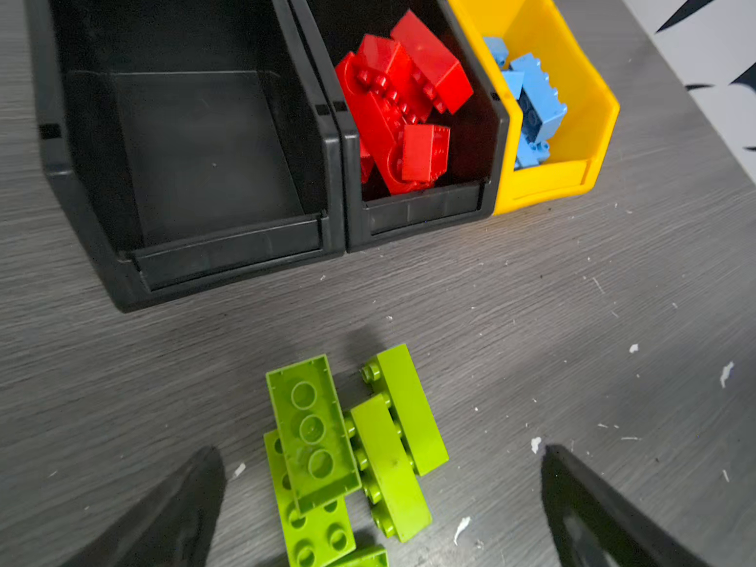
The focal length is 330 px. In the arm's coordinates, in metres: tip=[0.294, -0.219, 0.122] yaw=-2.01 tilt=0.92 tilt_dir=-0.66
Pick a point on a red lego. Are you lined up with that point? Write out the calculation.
Red lego: at (440, 76)
Spot straight below the gripper: (330, 456)
Error right in the image ≈ 0.049 m
Error up in the image ≈ 0.202 m
Image right, in the arm's axes = (cos(yaw), sin(yaw)) = (cos(-2.01), sin(-2.01)) = (-0.425, -0.905)
Image up, in the arm's axes = (-sin(yaw), cos(yaw)) = (0.905, -0.425)
Move = error right × image right + error up × image up = 0.049 × (-0.425, -0.905) + 0.202 × (0.905, -0.425) = (0.162, -0.130) m
Goal = tip + move = (0.294, -0.219) + (0.162, -0.130) = (0.456, -0.349) m
Distance to move = √(0.162² + (-0.130)²) = 0.208 m
Lined up (within 0.02 m)? 0.208 ≥ 0.02, so no
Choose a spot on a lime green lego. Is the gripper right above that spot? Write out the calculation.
Lime green lego: at (309, 420)
Spot straight below the gripper: (330, 456)
Error right in the image ≈ -0.012 m
Error up in the image ≈ 0.015 m
Image right, in the arm's axes = (cos(yaw), sin(yaw)) = (cos(-2.01), sin(-2.01)) = (-0.425, -0.905)
Image up, in the arm's axes = (-sin(yaw), cos(yaw)) = (0.905, -0.425)
Move = error right × image right + error up × image up = -0.012 × (-0.425, -0.905) + 0.015 × (0.905, -0.425) = (0.019, 0.004) m
Goal = tip + move = (0.294, -0.219) + (0.019, 0.004) = (0.313, -0.215) m
Distance to move = √(0.019² + 0.004²) = 0.019 m
Lined up (within 0.02 m)? 0.019 < 0.02, so yes
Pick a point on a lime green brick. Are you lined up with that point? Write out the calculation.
Lime green brick: at (401, 511)
Spot straight below the gripper: (330, 456)
Error right in the image ≈ 0.037 m
Error up in the image ≈ -0.024 m
Image right, in the arm's axes = (cos(yaw), sin(yaw)) = (cos(-2.01), sin(-2.01)) = (-0.425, -0.905)
Image up, in the arm's axes = (-sin(yaw), cos(yaw)) = (0.905, -0.425)
Move = error right × image right + error up × image up = 0.037 × (-0.425, -0.905) + (-0.024) × (0.905, -0.425) = (-0.037, -0.023) m
Goal = tip + move = (0.294, -0.219) + (-0.037, -0.023) = (0.257, -0.242) m
Distance to move = √((-0.037)² + (-0.023)²) = 0.044 m
Lined up (within 0.02 m)? 0.044 ≥ 0.02, so no
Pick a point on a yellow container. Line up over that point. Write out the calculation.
Yellow container: at (528, 23)
Spot straight below the gripper: (330, 456)
Error right in the image ≈ 0.160 m
Error up in the image ≈ 0.336 m
Image right, in the arm's axes = (cos(yaw), sin(yaw)) = (cos(-2.01), sin(-2.01)) = (-0.425, -0.905)
Image up, in the arm's axes = (-sin(yaw), cos(yaw)) = (0.905, -0.425)
Move = error right × image right + error up × image up = 0.160 × (-0.425, -0.905) + 0.336 × (0.905, -0.425) = (0.236, -0.288) m
Goal = tip + move = (0.294, -0.219) + (0.236, -0.288) = (0.530, -0.507) m
Distance to move = √(0.236² + (-0.288)²) = 0.372 m
Already lined up (within 0.02 m)? 0.372 ≥ 0.02, so no
